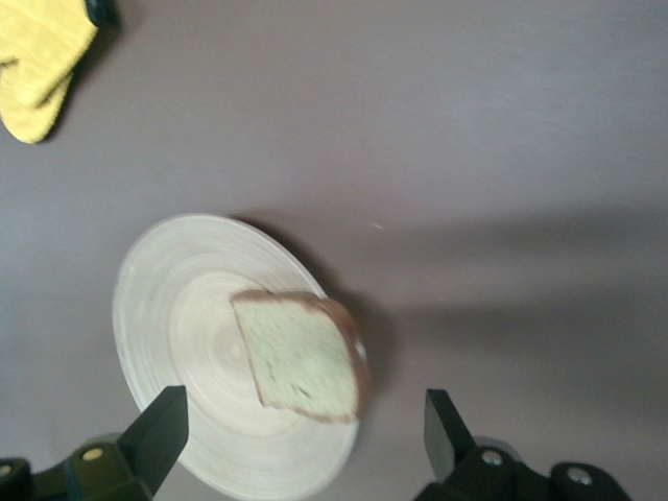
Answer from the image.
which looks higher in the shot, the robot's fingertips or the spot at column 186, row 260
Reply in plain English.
The spot at column 186, row 260 is higher in the shot.

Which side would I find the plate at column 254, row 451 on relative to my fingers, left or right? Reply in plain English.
Easy: left.

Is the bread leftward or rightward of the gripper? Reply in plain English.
Left, no doubt.

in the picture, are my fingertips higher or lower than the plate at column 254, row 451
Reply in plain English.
In the picture, the fingertips appear higher than the plate at column 254, row 451.

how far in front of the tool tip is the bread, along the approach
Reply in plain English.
The bread is 6.4 inches ahead.

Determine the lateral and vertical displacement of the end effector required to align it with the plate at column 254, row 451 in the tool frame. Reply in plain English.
It's 3.0 inches left and 7.2 inches down in the gripper's frame.

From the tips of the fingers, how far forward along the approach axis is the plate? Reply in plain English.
Something like 9.8 inches.

